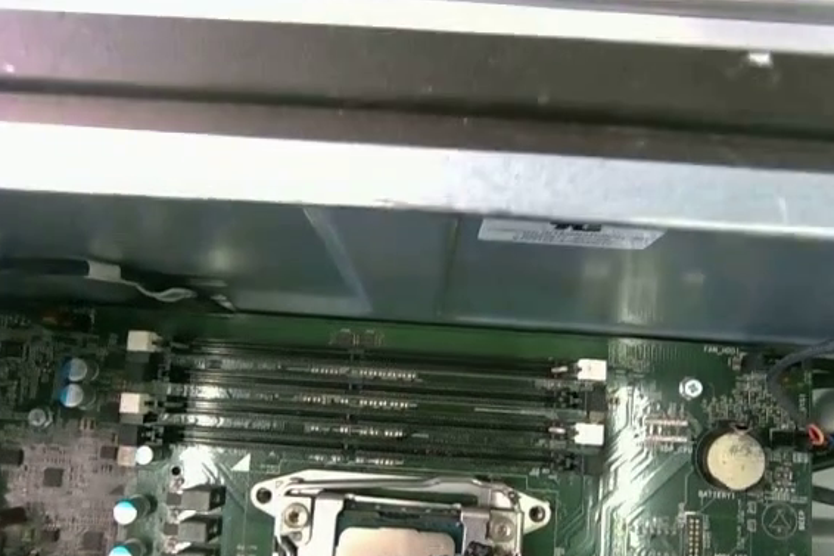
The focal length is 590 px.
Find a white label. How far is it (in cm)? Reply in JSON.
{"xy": [497, 230], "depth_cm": 10.1}
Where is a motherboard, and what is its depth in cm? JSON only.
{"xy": [181, 488], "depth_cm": 20.3}
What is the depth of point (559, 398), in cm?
20.1
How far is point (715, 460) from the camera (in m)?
0.199
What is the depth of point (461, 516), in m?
0.197
